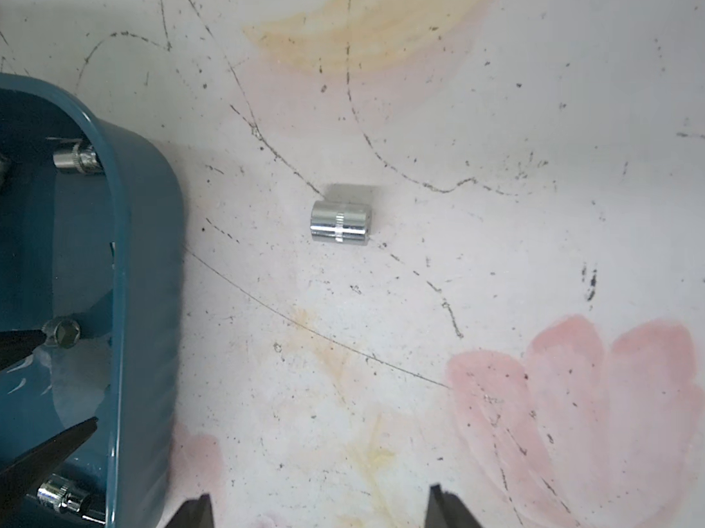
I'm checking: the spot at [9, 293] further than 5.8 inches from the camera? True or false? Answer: true
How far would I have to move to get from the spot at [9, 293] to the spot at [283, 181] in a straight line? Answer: approx. 7.2 inches
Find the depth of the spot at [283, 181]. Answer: approx. 8.4 inches
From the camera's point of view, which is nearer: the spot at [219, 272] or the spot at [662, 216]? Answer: the spot at [662, 216]
